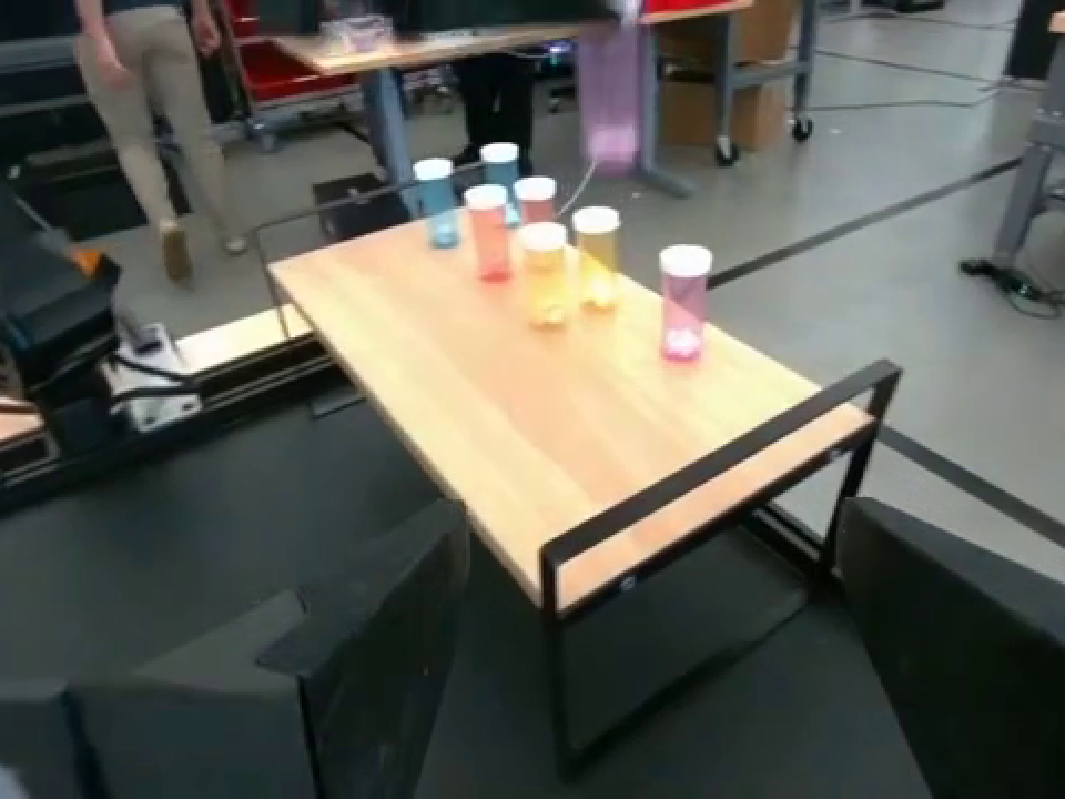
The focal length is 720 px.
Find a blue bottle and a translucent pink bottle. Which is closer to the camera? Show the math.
Blue bottle: pixel (433, 169), depth ≈ 52.6 cm
Translucent pink bottle: pixel (684, 258), depth ≈ 38.6 cm
Comparison: 38.6 < 52.6
Closer to the camera: translucent pink bottle
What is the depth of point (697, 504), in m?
0.323
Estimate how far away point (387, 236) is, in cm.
57.4
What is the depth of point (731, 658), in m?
0.419
